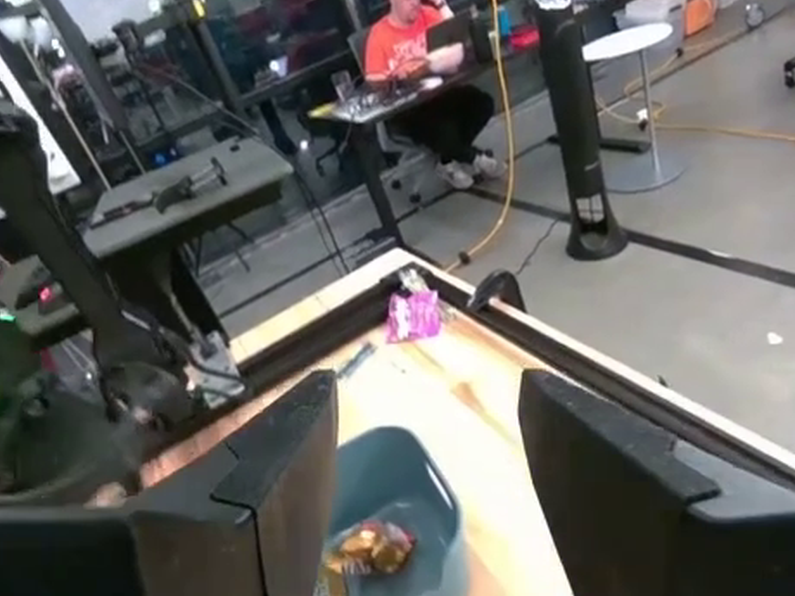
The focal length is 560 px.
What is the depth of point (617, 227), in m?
2.373
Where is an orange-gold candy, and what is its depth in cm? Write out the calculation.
Pixel: (375, 546)
Edge pixels: (370, 520), (370, 572)
Apparent size = 572 - 520 = 52 px
Actual size ≈ 4.0 cm
Depth = focal length * actual size / apparent size = 560 * 4.0 / 52 = 43.1 cm
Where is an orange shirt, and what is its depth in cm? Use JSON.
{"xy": [394, 44], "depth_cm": 297.5}
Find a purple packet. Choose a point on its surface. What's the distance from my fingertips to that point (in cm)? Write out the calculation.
Where the fingertips would meet: pixel (438, 390), depth ≈ 10.9 cm
Purple packet: pixel (413, 310), depth ≈ 74.3 cm
Forward = object depth - fingertip depth = 74.3 - 10.9 = 63.4 cm
Right of the fingertips ≈ 2.8 cm
Down from the fingertips ≈ 0.1 cm
Total distance = sqrt(forward^2 + right^2 + down^2) = sqrt(63.4^2 + 2.8^2 + 0.1^2) = 63.5 cm
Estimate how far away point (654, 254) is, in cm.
223.5
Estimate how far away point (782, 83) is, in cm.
322.3
